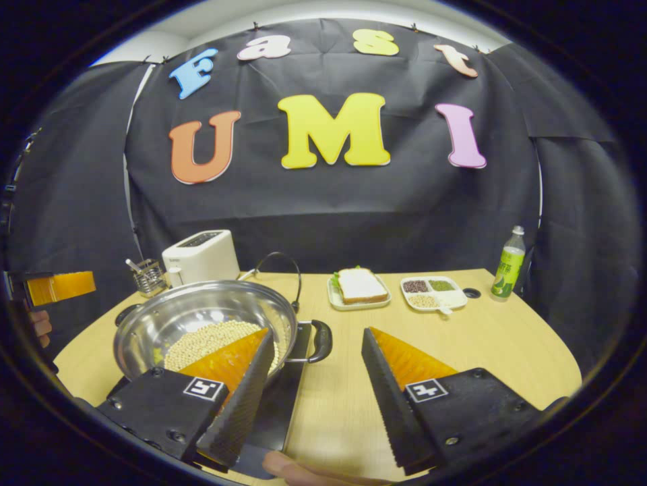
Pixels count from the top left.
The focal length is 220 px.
Roughly how far is the surface at (180, 181) from the surface at (344, 92) in the actual scene?
A) 1241 mm
B) 710 mm
B

I'm checking: the surface at (180, 181) further than 1000 mm from the camera?
A) Yes
B) No
B

Would you say the surface at (399, 154) or the surface at (421, 383) is farther from the camera?
A) the surface at (399, 154)
B) the surface at (421, 383)
A

